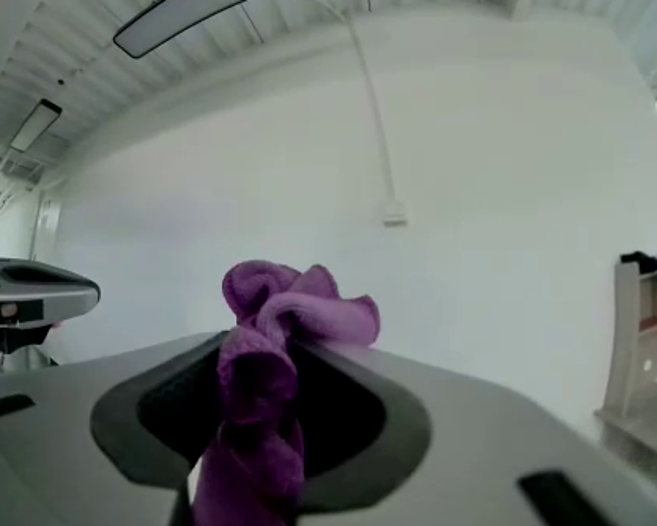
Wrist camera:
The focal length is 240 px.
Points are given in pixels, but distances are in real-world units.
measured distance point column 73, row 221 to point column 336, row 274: 2.76 m
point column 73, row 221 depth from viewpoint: 1.55 m
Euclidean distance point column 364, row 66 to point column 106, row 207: 2.24 m
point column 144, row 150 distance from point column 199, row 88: 0.68 m
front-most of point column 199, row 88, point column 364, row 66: point column 364, row 66
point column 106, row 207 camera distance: 1.41 m
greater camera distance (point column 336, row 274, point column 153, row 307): point column 153, row 307
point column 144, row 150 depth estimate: 1.36 m
